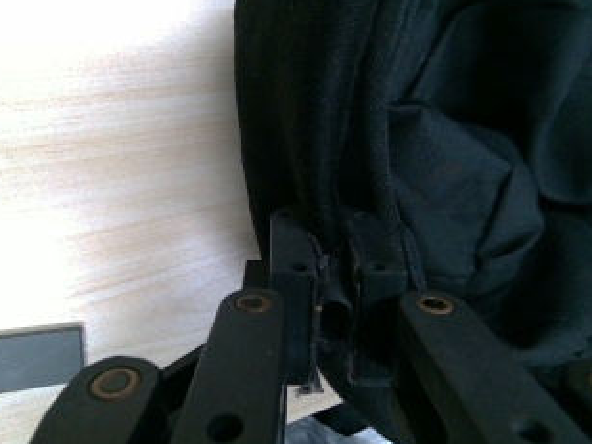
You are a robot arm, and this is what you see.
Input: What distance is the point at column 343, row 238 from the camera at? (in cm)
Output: Approx. 9.7 centimeters
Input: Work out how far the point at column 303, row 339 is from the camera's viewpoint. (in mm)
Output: Approx. 84 millimeters
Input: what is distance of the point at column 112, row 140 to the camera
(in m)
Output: Approx. 0.143 meters
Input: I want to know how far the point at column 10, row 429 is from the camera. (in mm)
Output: Approx. 148 millimeters
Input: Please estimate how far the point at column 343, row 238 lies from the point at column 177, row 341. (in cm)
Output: Approx. 10.2 centimeters
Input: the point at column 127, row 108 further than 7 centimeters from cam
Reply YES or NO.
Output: YES
